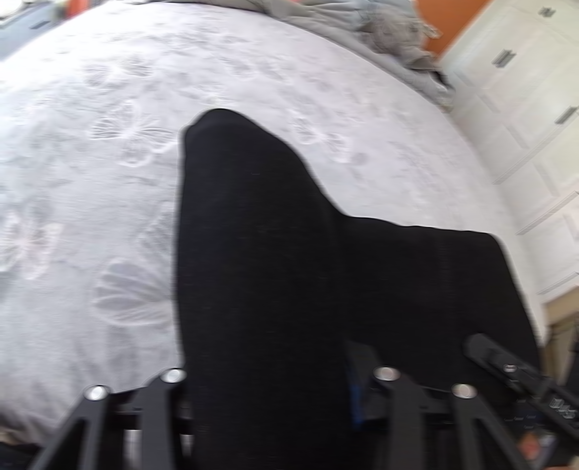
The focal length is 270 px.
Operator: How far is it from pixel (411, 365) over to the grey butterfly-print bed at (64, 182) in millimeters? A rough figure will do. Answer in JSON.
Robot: {"value_mm": 317}
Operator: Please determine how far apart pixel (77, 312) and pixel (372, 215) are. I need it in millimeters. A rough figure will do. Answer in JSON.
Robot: {"value_mm": 336}
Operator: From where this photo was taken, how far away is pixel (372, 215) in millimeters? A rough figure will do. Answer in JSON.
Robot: {"value_mm": 340}
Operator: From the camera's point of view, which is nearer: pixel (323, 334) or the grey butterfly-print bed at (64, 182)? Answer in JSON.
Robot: {"value": "pixel (323, 334)"}
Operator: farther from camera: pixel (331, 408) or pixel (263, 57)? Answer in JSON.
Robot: {"value": "pixel (263, 57)"}
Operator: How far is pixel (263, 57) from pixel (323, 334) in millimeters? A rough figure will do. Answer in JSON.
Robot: {"value_mm": 604}
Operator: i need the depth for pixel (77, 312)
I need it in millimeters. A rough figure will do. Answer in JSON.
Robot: {"value_mm": 141}
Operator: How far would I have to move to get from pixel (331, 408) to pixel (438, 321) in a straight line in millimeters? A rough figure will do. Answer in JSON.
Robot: {"value_mm": 130}
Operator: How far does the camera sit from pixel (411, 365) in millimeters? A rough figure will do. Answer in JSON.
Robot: {"value_mm": 144}
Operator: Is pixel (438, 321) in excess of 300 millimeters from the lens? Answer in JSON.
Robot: {"value": false}
